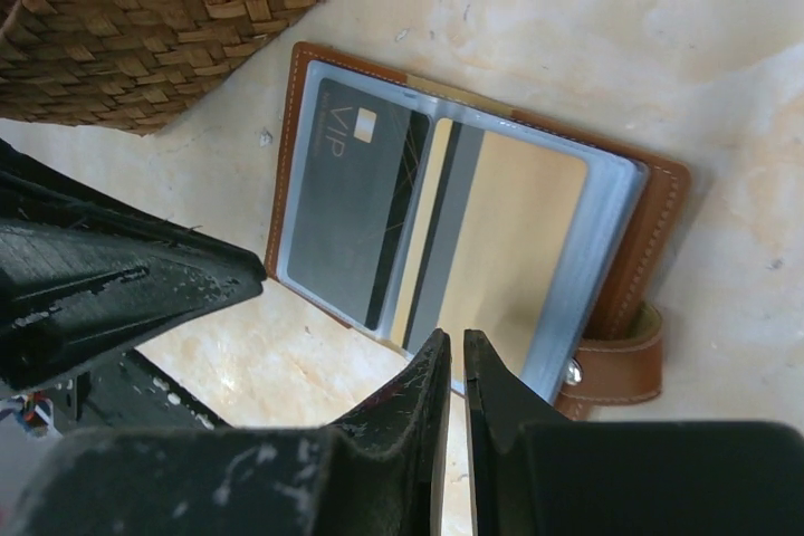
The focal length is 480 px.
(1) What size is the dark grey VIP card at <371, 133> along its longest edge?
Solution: close to 84 mm
